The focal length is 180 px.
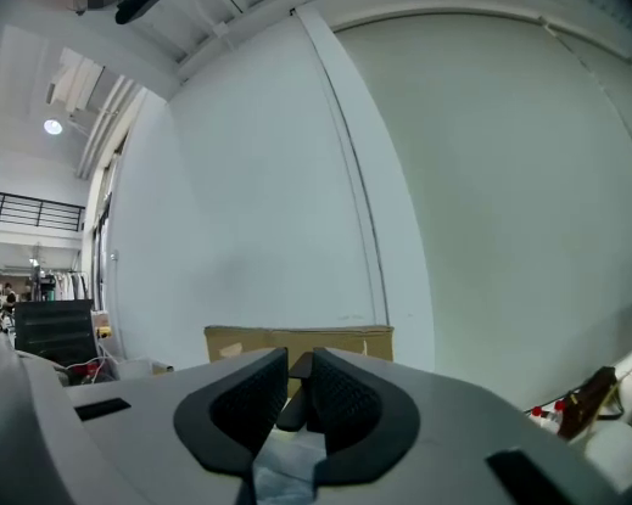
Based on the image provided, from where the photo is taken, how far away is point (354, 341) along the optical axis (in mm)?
368

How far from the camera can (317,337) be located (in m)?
0.401

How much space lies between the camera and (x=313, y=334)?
40.8 centimetres

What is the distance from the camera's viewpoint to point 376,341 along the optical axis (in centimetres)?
35.1

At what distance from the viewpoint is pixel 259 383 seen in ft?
0.226

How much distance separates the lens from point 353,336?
0.371 meters

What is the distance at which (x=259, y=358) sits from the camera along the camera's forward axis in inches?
3.12

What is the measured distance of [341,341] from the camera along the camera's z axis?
378 millimetres
